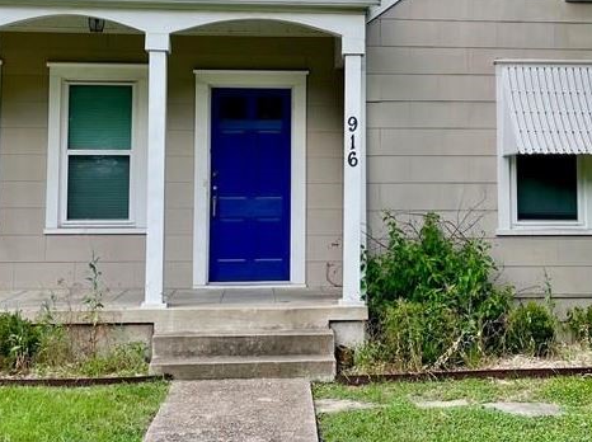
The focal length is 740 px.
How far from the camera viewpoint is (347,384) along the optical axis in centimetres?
618

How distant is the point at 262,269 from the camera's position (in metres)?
8.13

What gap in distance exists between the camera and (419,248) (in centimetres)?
692

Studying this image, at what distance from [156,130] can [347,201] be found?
1865mm

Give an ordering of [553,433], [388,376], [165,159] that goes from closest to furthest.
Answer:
[553,433] < [388,376] < [165,159]

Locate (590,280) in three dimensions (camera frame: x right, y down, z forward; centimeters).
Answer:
(293, 58, 722)

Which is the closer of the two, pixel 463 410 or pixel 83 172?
pixel 463 410

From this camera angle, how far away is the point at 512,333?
22.1 feet

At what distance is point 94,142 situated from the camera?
8.13 metres

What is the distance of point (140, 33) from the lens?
25.6ft

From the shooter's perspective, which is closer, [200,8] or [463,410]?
[463,410]

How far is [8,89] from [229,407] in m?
4.45

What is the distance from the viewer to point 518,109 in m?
6.96

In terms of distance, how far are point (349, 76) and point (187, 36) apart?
216cm

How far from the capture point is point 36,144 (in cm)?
804

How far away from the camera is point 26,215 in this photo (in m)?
8.05

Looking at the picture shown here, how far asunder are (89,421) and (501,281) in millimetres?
3961

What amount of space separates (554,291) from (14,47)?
6.16 meters

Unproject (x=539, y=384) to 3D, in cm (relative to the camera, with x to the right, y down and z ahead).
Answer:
(198, 131, 601)

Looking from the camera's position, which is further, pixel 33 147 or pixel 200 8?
pixel 33 147

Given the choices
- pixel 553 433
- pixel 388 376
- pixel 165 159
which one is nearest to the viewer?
pixel 553 433

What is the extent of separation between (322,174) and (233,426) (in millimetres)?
3500

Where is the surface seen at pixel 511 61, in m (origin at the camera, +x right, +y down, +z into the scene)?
(2.17, -1.60, 7.14)
